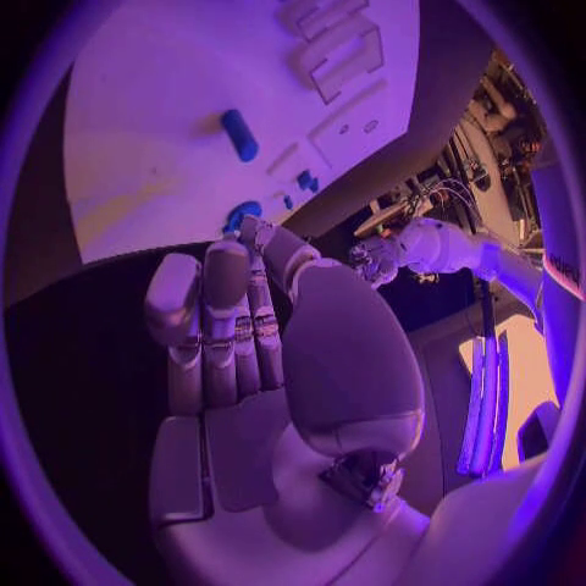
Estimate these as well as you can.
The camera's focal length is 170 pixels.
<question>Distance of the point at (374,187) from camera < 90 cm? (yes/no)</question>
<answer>Yes</answer>
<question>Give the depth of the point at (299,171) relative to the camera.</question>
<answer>22.7 cm</answer>
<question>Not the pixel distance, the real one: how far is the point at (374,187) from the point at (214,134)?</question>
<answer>52.2 cm</answer>
